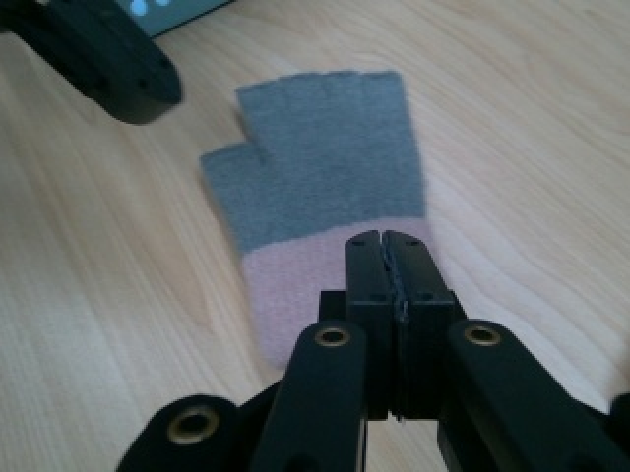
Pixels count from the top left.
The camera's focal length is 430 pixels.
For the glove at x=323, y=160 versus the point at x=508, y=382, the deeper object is the glove at x=323, y=160.
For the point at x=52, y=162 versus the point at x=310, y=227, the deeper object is the point at x=52, y=162.
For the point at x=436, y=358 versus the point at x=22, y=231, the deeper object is the point at x=22, y=231.
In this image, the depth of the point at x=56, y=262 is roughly 0.209 m.
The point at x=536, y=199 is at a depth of 0.204 m.
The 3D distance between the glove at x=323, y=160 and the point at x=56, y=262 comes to 0.135 m.
